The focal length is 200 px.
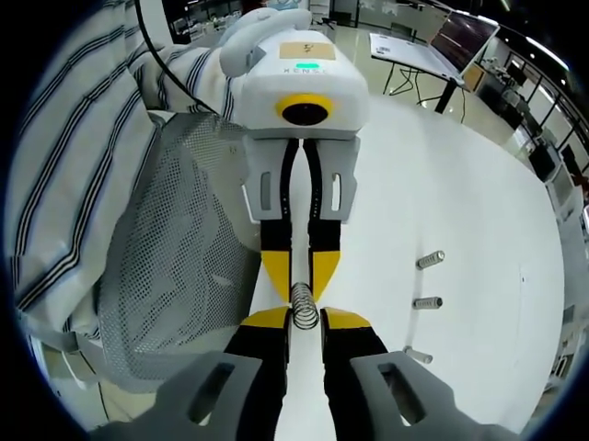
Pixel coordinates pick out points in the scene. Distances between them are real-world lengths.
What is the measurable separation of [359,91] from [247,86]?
51 mm

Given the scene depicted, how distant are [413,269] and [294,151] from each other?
0.237 meters

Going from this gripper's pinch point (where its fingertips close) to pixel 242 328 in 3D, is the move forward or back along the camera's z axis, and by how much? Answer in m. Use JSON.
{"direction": "back", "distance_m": 0.047}

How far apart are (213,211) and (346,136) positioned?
0.199 m

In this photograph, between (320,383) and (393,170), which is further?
(393,170)

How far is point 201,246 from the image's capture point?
0.221 m

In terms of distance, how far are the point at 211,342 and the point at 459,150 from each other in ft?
2.153

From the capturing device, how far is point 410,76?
627 mm

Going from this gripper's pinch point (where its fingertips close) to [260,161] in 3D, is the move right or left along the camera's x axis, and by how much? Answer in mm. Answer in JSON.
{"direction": "left", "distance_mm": 33}

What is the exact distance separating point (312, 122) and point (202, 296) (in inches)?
9.08

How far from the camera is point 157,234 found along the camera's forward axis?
16.4 centimetres

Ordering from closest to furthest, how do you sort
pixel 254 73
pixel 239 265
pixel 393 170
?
1. pixel 254 73
2. pixel 239 265
3. pixel 393 170

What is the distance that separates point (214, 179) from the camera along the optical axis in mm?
245

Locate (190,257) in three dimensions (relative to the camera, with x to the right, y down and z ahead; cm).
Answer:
(-13.5, 4.1, 20.6)

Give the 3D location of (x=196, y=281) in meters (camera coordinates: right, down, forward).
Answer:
(-0.131, 0.071, 0.208)

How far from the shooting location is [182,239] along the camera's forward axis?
0.196m

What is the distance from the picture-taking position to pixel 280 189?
133mm

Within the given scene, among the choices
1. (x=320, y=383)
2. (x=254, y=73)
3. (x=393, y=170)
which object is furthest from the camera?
(x=393, y=170)

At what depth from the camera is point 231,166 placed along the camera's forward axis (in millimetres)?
271

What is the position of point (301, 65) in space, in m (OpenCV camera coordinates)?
(0.000, -0.067, 0.062)

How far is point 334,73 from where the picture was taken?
6.3 centimetres

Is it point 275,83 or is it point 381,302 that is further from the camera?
point 381,302

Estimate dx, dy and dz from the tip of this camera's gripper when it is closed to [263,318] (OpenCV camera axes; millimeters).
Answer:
(-24, -12, -34)

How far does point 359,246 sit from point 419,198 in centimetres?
14.9

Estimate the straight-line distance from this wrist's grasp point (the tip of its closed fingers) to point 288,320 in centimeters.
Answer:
3.6

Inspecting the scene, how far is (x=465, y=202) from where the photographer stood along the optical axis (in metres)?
0.294

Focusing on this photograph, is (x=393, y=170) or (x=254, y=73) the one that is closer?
(x=254, y=73)
